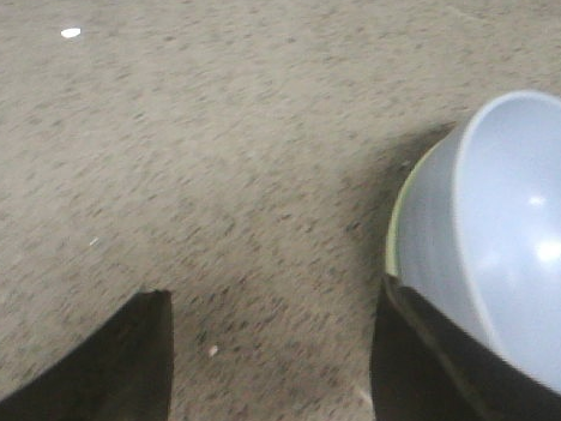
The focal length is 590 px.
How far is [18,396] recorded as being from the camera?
7.8 centimetres

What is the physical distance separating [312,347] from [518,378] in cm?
18.8

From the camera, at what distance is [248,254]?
10.79 inches

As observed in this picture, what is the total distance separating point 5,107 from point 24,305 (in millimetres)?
96

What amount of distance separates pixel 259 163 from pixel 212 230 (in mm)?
41

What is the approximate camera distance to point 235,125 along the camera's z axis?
0.292 m

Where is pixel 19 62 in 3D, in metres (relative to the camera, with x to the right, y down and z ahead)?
(-0.129, -0.073, 0.288)

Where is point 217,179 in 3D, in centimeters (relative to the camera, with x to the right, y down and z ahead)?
(-3.0, -1.5, 28.3)

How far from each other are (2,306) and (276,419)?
12.7 cm

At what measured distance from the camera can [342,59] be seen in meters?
0.311

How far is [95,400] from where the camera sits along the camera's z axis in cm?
8.1

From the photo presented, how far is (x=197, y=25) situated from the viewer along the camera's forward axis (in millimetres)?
306

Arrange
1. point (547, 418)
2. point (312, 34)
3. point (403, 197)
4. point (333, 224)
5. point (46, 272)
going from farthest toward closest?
point (312, 34)
point (333, 224)
point (46, 272)
point (403, 197)
point (547, 418)

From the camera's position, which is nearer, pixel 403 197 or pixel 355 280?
pixel 403 197

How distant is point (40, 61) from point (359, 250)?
7.17 inches

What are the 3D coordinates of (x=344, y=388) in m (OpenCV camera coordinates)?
(0.028, 0.078, 0.262)

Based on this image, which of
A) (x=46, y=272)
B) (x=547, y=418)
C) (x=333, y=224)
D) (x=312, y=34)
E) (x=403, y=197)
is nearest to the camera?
(x=547, y=418)

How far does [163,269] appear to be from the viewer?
0.878ft

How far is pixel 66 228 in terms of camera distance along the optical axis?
26.8 cm

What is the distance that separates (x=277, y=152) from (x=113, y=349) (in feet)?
0.680

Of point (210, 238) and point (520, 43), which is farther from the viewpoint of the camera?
point (520, 43)

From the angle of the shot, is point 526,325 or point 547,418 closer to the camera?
point 547,418

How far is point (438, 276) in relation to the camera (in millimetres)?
190
